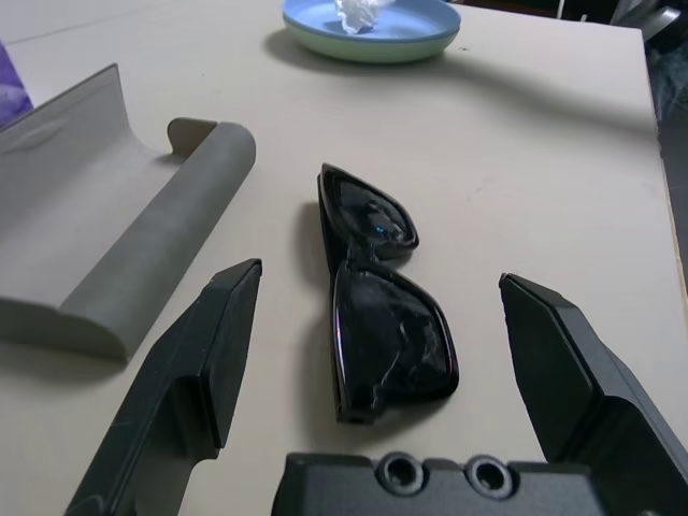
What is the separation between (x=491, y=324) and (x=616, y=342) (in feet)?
0.18

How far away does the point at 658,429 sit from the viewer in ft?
0.23

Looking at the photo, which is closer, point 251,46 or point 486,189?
point 486,189

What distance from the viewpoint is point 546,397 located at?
0.10 metres

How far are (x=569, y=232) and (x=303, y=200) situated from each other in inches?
6.19

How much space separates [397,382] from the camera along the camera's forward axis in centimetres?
15.6

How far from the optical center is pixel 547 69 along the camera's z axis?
0.43 m

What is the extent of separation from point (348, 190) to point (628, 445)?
178mm

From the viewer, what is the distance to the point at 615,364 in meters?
0.08

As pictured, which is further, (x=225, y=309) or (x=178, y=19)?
(x=178, y=19)

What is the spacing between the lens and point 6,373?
6.43 inches

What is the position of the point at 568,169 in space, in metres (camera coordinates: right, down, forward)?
(0.158, -0.064, 0.293)

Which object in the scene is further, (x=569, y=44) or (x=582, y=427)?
(x=569, y=44)

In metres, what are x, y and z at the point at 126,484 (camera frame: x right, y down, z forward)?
(-0.032, 0.033, 0.061)

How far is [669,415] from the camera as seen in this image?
16.5 centimetres

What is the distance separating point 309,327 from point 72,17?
0.53 meters

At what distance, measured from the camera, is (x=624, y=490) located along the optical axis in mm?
75

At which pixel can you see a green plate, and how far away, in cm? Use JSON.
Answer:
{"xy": [372, 48], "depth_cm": 40.6}
